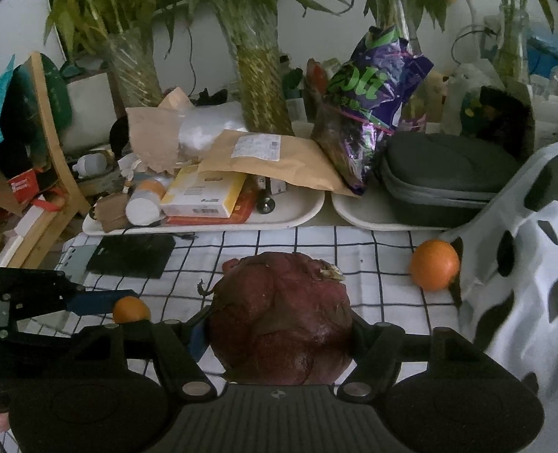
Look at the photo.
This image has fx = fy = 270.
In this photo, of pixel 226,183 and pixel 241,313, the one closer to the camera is pixel 241,313.
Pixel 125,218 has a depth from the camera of 0.38 m.
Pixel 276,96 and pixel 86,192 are 0.77 m apart.
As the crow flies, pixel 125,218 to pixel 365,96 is 0.38 m.
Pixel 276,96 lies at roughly 0.39 m from the camera.
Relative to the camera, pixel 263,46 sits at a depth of 0.33 m.
